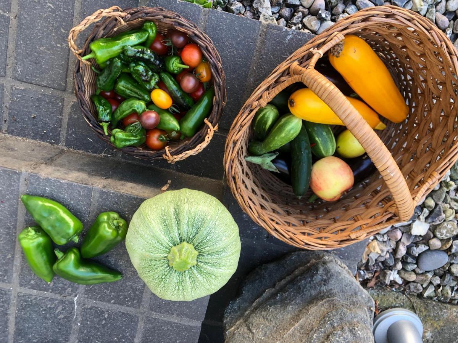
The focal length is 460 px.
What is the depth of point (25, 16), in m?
0.84
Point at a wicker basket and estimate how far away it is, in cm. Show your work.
Position in the image: (163, 25)
Edges: (89, 15), (210, 140)
Apparent size = √((210 - 89)² + (140 - 15)²) = 174 px
Real size ≈ 27.7 cm
Depth = focal length · real size / apparent size = 460 · 27.7 / 174 = 73.2 cm
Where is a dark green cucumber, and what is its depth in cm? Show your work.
Position in the image: (300, 162)
Edges: (299, 198), (302, 125)
Apparent size = √((302 - 299)² + (198 - 125)²) = 73 px
Real size ≈ 12.0 cm
Depth = focal length · real size / apparent size = 460 · 12.0 / 73 = 75.6 cm
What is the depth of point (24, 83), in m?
0.87
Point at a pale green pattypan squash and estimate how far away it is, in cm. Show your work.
Position in the image: (183, 244)
Edges: (133, 214), (231, 274)
Apparent size = √((231 - 133)² + (274 - 214)²) = 115 px
Real size ≈ 17.4 cm
Depth = focal length · real size / apparent size = 460 · 17.4 / 115 = 69.6 cm
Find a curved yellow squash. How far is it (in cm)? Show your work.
Position in the image: (324, 112)
Edges: (288, 102), (384, 124)
Apparent size = √((384 - 288)² + (124 - 102)²) = 98 px
Real size ≈ 15.5 cm
Depth = focal length · real size / apparent size = 460 · 15.5 / 98 = 72.8 cm
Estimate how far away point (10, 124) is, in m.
0.89
